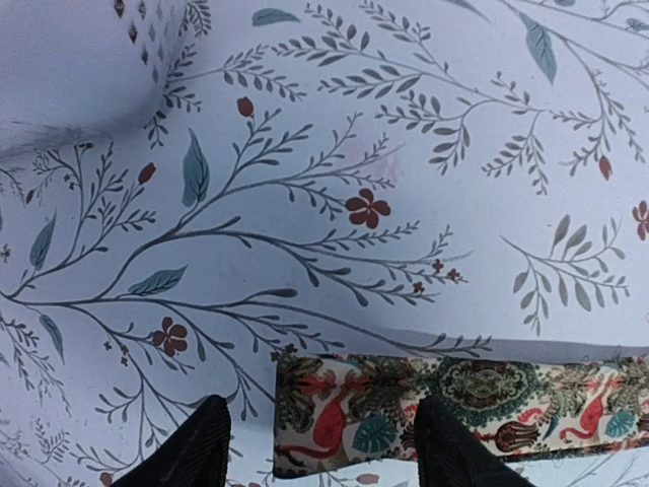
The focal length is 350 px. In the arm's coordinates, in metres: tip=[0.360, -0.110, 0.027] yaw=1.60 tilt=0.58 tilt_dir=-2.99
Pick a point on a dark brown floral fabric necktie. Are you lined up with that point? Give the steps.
Dark brown floral fabric necktie: pixel (346, 410)
Spot straight below the gripper: (322, 413)
Gap right in the picture ≈ 0.007 m
Gap up in the picture ≈ 0.000 m
Picture right, in the arm's axes = (cos(yaw), sin(yaw)) = (cos(1.60), sin(1.60)) = (-0.029, 1.000)
Picture up, in the arm's axes = (-sin(yaw), cos(yaw)) = (-1.000, -0.029)
Move = gap right × picture right + gap up × picture up = 0.007 × (-0.029, 1.000) + 0.000 × (-1.000, -0.029) = (0.000, 0.007) m
Goal = tip + move = (0.360, -0.110) + (0.000, 0.007) = (0.360, -0.103) m
Distance to move = √(0.000² + 0.007²) = 0.007 m
Lined up (within 0.02 m)? 0.007 < 0.02, so yes
